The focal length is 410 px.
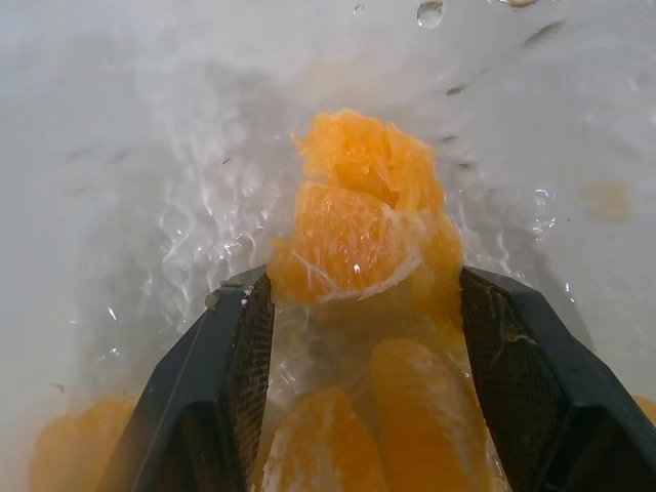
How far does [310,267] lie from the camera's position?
0.09 metres

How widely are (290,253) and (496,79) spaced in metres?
0.08

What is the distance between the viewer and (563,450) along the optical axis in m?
0.06

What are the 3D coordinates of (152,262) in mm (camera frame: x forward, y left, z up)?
(117, 50, -4)

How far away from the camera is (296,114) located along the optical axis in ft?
0.39

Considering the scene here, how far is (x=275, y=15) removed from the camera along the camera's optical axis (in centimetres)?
12.1

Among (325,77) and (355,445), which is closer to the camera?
(355,445)

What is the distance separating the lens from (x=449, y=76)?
0.12 m

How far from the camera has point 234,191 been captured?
0.388 feet

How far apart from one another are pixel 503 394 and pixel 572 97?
0.292 feet

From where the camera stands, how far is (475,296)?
92 millimetres

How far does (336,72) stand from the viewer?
119 mm

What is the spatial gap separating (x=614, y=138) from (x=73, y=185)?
158 mm

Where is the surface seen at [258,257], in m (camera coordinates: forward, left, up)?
(0.111, 0.018, -0.003)

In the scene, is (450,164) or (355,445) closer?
(355,445)

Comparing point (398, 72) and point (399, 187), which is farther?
point (398, 72)

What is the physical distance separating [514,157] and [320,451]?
90 millimetres

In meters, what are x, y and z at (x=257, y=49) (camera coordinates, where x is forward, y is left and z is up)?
(0.121, 0.020, 0.059)

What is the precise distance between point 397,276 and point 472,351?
0.084 ft

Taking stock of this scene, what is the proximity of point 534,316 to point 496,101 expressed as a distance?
0.224 ft

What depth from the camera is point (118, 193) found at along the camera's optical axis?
0.12 m
